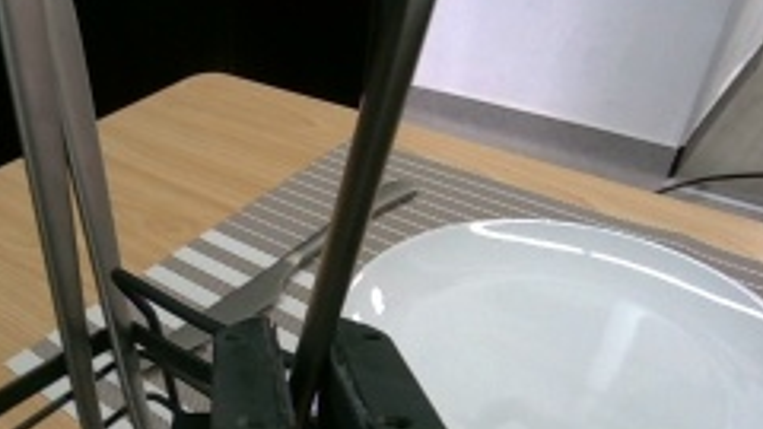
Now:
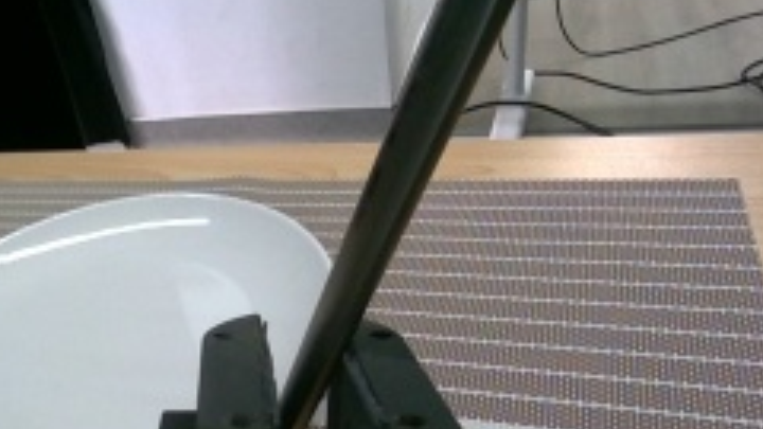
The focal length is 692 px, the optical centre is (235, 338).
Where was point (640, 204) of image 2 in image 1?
out of view
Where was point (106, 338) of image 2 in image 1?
[568, 357]
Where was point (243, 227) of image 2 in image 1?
[713, 295]
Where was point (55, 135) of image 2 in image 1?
[335, 79]
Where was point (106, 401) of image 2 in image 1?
[579, 420]
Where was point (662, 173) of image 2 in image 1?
out of view
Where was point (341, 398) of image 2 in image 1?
on the gripper
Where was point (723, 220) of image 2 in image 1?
out of view
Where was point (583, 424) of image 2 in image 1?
out of view
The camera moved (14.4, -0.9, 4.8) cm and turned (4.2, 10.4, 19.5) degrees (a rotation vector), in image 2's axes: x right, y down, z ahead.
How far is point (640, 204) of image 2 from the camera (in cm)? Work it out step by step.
Match in image 1: out of view, so can't triangulate
Depth ≈ 28.3 cm
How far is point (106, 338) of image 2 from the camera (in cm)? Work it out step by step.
Match in image 1: (568, 357)
Lens distortion: small
Corrected for the turn = (568, 357) rotated by (-4.2, -10.4, -19.5) degrees = (423, 319)
Disparity in x = 423 - 106 = 317 px
Pixels from centre = 423 - 235 = 188 px
Depth = (focal length · move right - pixels from centre · move ahead) / disparity = (692 · 14.4 - 188 · 4.8) / 317 = (9964.8 - 902.4) / 317 = 9062.4 / 317 = 28.6 cm
